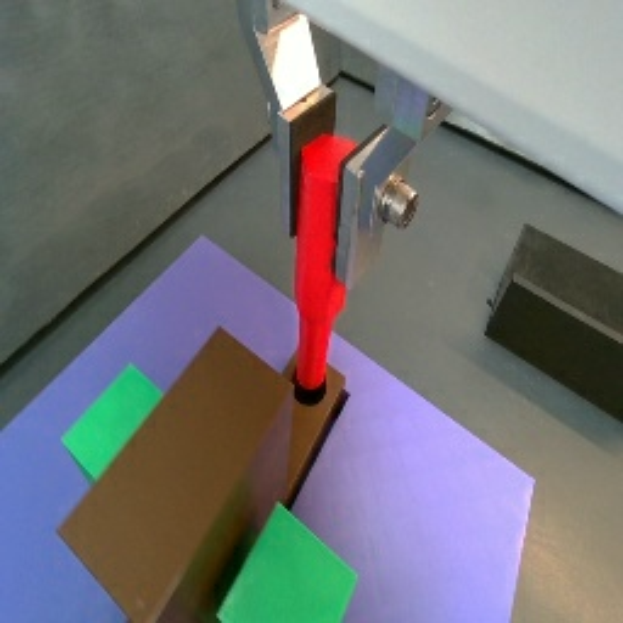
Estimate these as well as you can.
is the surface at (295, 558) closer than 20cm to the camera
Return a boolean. true
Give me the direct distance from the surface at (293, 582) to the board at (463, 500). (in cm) 11.1
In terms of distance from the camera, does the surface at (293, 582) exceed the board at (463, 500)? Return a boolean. false
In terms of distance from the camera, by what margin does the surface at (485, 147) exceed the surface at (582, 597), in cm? 25.2
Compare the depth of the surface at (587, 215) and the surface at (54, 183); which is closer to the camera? surface at (54, 183)
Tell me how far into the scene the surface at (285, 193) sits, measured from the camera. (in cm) 14.1
